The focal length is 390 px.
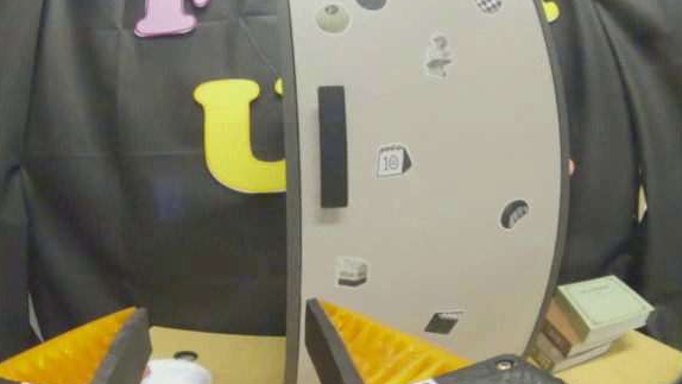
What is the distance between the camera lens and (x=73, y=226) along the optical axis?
85.4 cm

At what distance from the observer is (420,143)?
478 mm

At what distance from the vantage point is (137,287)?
0.912 metres

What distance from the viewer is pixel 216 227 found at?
0.922 meters

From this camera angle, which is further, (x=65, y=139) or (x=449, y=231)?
(x=65, y=139)

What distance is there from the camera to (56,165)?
2.688 ft

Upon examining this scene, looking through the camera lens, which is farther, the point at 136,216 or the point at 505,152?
the point at 136,216

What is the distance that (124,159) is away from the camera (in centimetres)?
87.2

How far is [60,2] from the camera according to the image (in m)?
0.813

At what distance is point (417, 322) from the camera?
1.666 feet

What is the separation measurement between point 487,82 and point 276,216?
0.624m

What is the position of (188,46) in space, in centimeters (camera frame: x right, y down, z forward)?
(-41.1, -45.2, 91.1)

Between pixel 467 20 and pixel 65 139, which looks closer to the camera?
pixel 467 20

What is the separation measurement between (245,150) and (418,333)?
642 millimetres

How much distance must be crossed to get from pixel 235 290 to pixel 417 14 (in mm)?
826

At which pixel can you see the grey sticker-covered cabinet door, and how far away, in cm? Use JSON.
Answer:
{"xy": [420, 137], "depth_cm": 47.7}

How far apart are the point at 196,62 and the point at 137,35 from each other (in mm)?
222

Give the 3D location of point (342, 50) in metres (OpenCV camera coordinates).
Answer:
(0.009, -0.202, 0.456)
